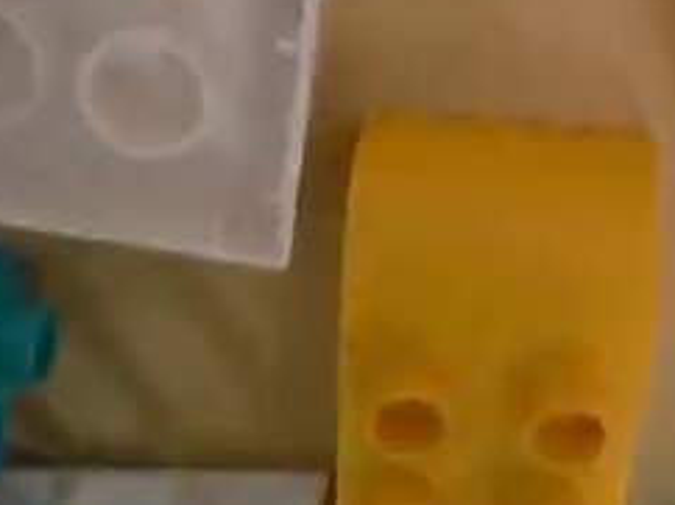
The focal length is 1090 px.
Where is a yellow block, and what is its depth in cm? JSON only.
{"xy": [503, 244], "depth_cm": 10.9}
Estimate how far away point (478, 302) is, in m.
0.111
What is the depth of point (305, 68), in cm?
10.6
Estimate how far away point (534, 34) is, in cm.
11.5
